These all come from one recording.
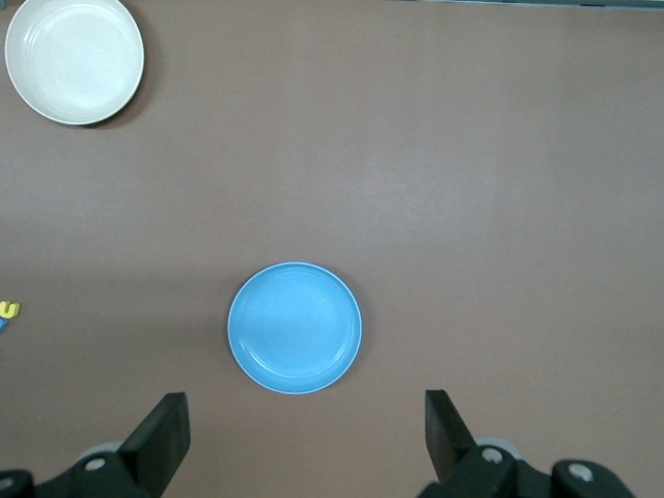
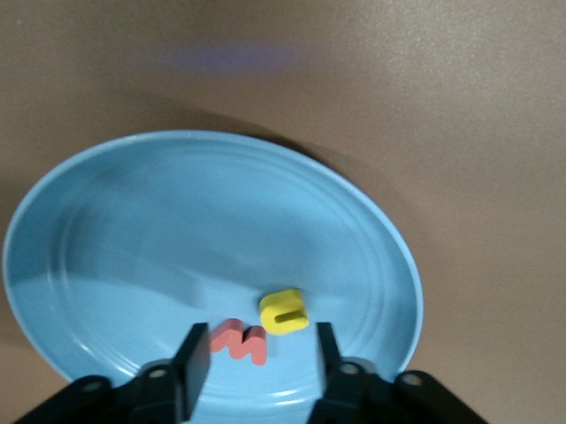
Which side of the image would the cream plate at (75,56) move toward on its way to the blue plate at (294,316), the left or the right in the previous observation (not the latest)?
right
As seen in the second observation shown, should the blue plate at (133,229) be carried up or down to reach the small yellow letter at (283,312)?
down
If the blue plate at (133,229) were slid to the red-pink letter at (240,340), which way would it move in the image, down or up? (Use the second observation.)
down
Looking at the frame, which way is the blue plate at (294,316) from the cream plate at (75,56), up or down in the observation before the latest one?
down
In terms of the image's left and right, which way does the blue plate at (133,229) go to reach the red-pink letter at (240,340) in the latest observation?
right
